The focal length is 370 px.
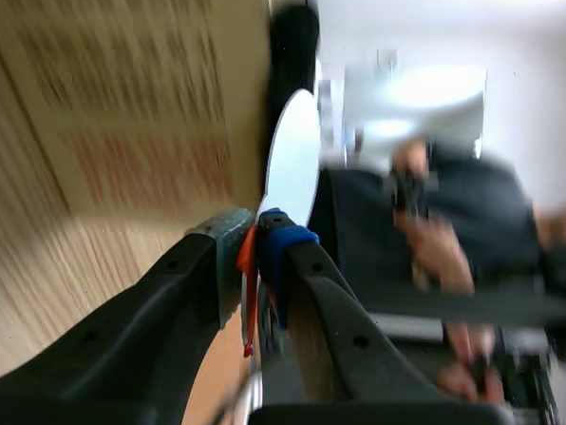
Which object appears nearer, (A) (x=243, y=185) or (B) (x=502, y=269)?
(A) (x=243, y=185)

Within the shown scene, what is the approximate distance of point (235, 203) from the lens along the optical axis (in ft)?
0.515

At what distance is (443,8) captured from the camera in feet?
6.754

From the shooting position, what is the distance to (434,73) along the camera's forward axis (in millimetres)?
2382

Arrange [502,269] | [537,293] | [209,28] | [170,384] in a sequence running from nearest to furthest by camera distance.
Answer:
[170,384]
[209,28]
[537,293]
[502,269]

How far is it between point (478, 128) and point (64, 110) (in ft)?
8.831

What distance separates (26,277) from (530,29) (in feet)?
9.263

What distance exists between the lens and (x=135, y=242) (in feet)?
0.818

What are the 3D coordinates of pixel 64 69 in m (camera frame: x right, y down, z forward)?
(-0.080, -0.052, 0.136)

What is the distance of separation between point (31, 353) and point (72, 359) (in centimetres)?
14.2

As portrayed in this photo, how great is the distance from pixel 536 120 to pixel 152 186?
2768mm

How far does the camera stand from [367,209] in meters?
0.933

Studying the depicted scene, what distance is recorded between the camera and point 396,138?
2.814 m

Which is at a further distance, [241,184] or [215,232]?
[241,184]

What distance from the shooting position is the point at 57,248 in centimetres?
17.7

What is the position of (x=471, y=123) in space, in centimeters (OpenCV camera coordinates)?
(127.8, -60.6, 247.9)

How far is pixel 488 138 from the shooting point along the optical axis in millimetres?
2360
